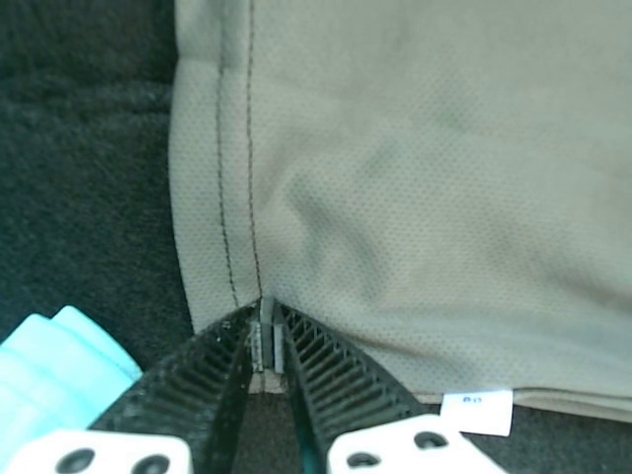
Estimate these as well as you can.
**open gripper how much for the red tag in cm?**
I can't answer that: there isn't a red tag in the photo.

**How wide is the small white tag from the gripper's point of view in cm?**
Around 1.4 centimeters

